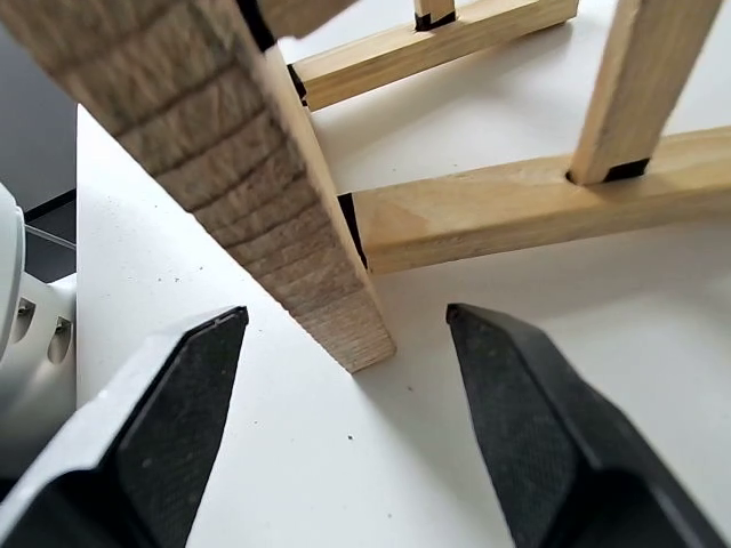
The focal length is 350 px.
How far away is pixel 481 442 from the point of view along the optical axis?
0.268 ft

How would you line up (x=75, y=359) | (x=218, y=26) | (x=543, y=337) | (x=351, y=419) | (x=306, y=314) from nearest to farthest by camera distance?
(x=218, y=26) → (x=543, y=337) → (x=306, y=314) → (x=351, y=419) → (x=75, y=359)

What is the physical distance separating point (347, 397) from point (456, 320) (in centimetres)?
5.8

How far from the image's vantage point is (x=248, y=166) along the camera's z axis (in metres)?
0.058

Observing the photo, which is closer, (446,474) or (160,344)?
(160,344)

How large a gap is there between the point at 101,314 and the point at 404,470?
186 mm

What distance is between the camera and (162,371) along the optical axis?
63mm

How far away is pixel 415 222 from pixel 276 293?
0.056 metres

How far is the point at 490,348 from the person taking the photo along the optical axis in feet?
0.252

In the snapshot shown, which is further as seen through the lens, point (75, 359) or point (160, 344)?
point (75, 359)

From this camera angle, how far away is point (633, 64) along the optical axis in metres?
0.088

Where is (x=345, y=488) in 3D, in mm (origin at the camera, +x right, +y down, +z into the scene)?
(-5, 64, 114)

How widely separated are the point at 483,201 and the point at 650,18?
0.056 m

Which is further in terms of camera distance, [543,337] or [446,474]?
[446,474]

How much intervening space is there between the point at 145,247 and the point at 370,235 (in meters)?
0.170

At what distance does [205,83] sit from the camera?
0.048 m

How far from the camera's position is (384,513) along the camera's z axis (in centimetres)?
10.8

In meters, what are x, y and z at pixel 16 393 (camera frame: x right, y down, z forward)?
(-0.165, 0.048, 0.163)

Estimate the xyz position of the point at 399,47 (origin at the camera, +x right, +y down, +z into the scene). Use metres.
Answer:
(0.023, -0.146, 0.207)

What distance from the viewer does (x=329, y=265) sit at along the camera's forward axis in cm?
7.8

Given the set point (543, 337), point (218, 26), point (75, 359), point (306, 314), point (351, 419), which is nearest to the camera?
point (218, 26)

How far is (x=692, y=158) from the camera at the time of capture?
11.1cm

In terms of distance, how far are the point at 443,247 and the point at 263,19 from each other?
0.257ft
